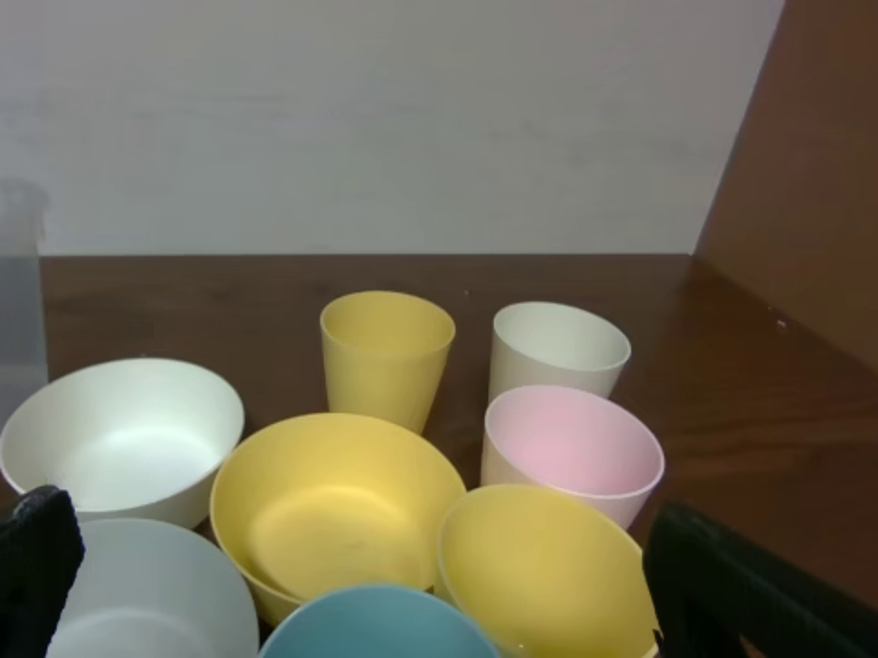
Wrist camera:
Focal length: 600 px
Give me the depth of the yellow bowl at x=335, y=490.
Answer:
33.3 centimetres.
In this picture, how far from the camera is the pink cup at x=567, y=441?
Answer:
30.7 centimetres, roughly.
remaining TCP advance to the white bowl at x=125, y=435?
Answer:
Estimated 22.4 centimetres.
What forward distance along the gripper's axis separates the fingertips from the light blue cup at x=372, y=620?
Answer:
That'd be 6.4 centimetres.
